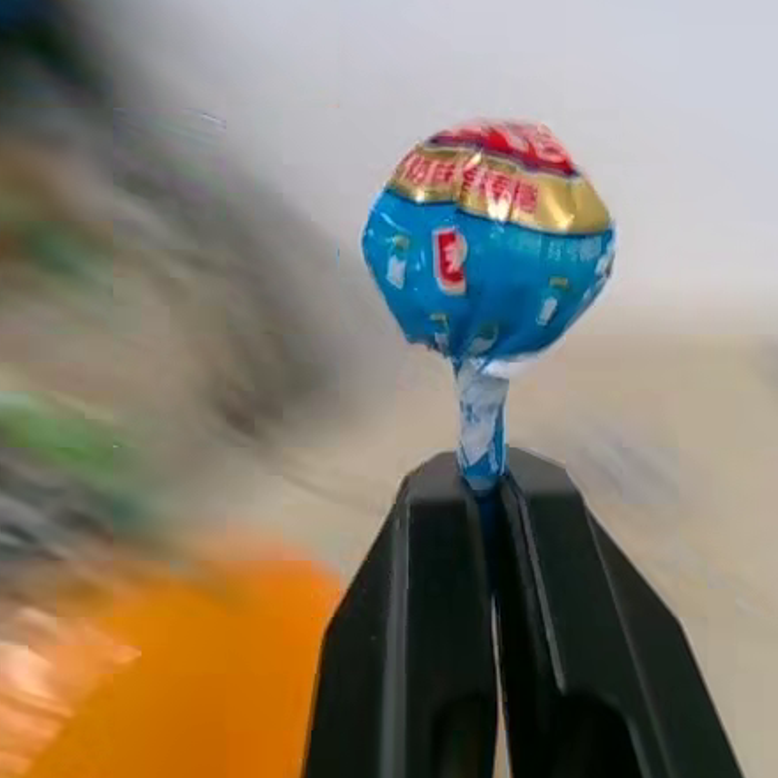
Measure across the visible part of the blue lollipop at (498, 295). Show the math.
True span ≈ 2.8 cm
Opposite edges: (407, 338), (614, 242)
Span in the image = √((614 − 407)² + (338 − 242)²) = 228 px
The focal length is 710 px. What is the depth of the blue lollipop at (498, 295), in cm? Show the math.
Distance = focal length × true span ÷ span in the image = 710 × 2.8 ÷ 228 = 8.7 cm
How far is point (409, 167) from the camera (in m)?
0.089
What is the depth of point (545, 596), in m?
0.067
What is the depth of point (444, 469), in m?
0.090
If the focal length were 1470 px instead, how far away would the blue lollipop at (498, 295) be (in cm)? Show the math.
Distance = focal length × true span ÷ span in the image = 1470 × 2.8 ÷ 228 = 18.1 cm
